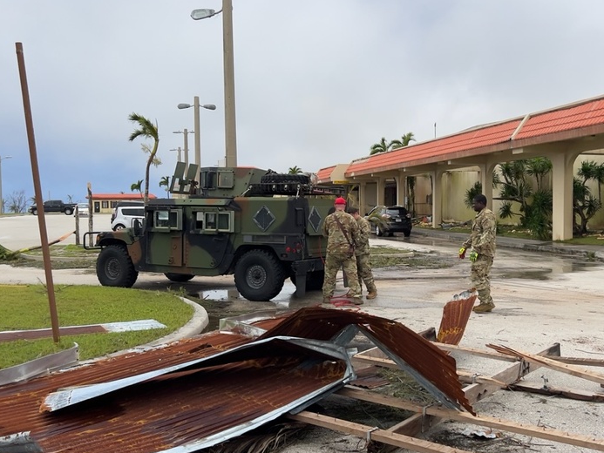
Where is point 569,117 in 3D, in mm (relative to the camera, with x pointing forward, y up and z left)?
(22093, 3484, -8526)

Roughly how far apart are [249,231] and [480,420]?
740 centimetres

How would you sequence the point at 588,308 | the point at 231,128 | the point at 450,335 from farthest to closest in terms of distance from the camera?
the point at 231,128
the point at 588,308
the point at 450,335

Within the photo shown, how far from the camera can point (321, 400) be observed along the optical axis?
186 inches

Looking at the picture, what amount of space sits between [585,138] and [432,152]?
9136 millimetres

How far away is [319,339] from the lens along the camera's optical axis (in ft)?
16.9

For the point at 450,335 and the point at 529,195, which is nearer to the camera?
the point at 450,335

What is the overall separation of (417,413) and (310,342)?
0.91 m

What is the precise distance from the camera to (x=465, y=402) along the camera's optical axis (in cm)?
428

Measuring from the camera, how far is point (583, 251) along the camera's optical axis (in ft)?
67.7

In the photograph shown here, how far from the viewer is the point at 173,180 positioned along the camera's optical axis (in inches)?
498

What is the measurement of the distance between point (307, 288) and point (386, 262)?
565 centimetres

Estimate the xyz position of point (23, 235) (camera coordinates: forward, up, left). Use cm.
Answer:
(3281, -43, 1283)

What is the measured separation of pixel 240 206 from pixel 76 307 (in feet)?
9.76

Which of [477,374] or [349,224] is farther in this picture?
[349,224]

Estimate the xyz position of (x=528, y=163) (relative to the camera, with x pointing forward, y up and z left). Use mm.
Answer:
(31473, 2865, -10279)

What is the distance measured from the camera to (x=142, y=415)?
422 cm

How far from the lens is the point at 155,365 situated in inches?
194

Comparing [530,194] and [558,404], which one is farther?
[530,194]

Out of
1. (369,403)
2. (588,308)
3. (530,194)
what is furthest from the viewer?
(530,194)

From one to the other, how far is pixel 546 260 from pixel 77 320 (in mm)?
14402

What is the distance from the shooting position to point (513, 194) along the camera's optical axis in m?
31.7

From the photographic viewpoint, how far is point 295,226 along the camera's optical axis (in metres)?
10.9
